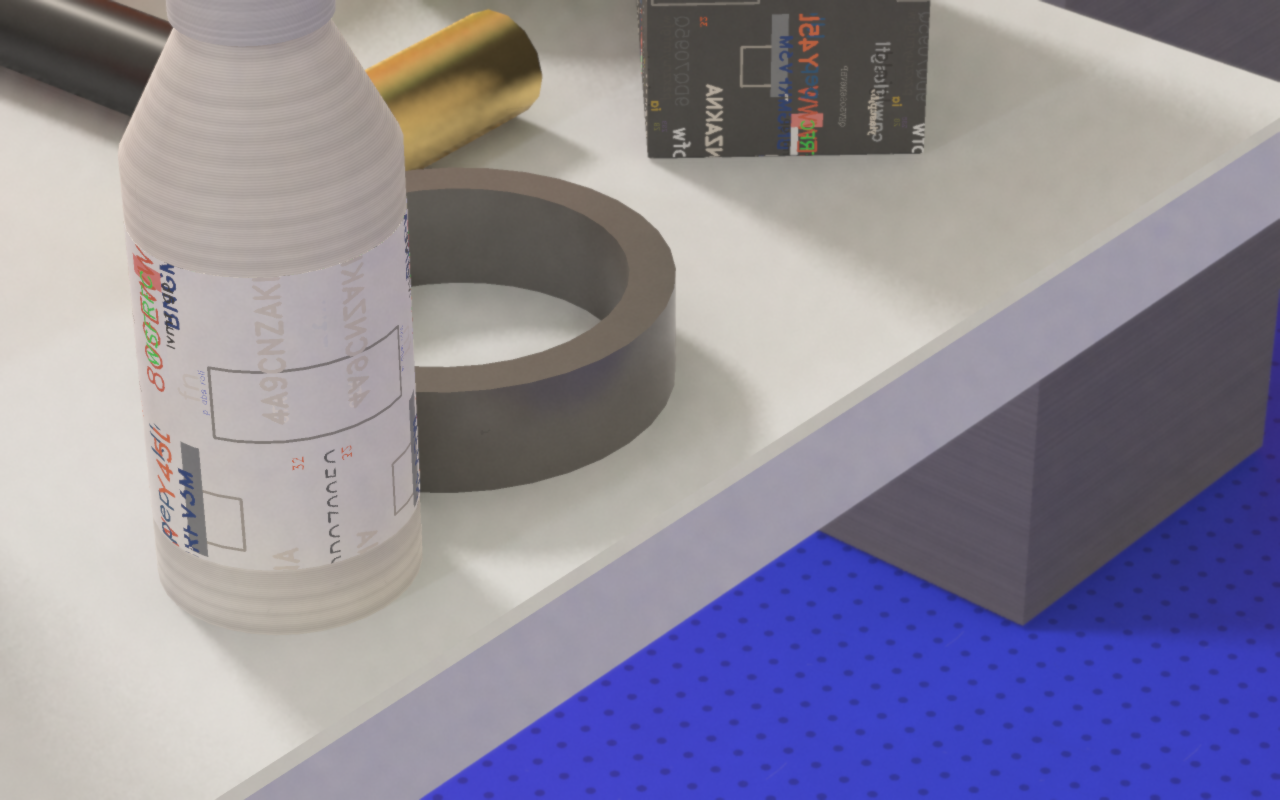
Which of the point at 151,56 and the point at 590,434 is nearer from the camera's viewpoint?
the point at 590,434

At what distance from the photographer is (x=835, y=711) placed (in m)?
2.09

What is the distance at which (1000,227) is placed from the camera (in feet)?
2.55

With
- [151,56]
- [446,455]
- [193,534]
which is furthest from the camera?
[151,56]

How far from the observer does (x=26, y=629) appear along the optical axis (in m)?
0.65

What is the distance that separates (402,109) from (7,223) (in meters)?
0.10

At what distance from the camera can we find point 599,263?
2.413 ft

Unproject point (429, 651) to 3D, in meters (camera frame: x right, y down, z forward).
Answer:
(-0.040, 0.048, 0.638)

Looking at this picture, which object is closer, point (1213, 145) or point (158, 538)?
point (158, 538)

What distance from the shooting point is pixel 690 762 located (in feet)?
6.70

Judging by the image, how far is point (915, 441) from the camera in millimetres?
741

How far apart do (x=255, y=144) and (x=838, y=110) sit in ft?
0.78

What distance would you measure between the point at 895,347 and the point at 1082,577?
1.49 metres

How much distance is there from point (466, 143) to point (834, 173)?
3.47 inches

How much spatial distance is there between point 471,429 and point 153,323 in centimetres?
8.4

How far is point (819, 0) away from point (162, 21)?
0.16 meters

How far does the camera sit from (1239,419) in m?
2.29

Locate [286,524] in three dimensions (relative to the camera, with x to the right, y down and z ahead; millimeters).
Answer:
(-66, 23, 630)

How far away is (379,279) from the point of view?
0.61 metres

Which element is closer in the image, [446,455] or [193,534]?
[193,534]

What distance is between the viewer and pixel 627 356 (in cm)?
68.9

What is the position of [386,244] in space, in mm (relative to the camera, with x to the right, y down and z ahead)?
(-46, -28, 614)

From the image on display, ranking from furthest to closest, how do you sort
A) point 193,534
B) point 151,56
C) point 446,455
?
point 151,56 → point 446,455 → point 193,534
